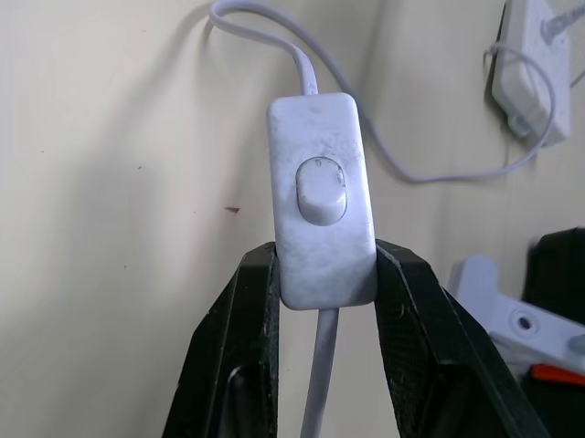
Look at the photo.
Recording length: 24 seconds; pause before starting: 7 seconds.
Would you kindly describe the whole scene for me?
Two black gripper jaws hold a white inline cord switch above a pale, cream-coloured surface. Its white cord loops away towards a white power strip at the top right. At the right edge there are also a white bracket-like part, a black object and a bit of something orange-red.
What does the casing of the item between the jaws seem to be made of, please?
It seems to be made of hard plastic.
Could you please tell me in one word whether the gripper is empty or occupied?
Occupied
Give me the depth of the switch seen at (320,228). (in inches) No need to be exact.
3 inches.
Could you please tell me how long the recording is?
24 seconds
